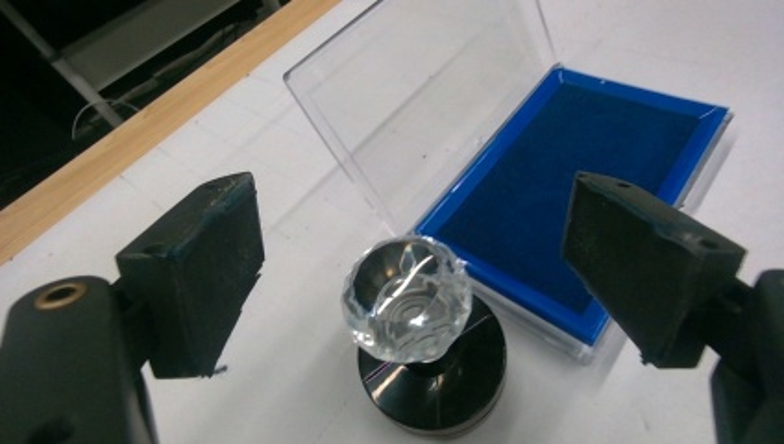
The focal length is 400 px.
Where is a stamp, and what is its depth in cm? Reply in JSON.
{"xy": [407, 300], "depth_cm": 10.1}
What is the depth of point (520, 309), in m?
0.15
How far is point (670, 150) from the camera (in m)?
0.18
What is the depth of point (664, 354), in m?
0.07
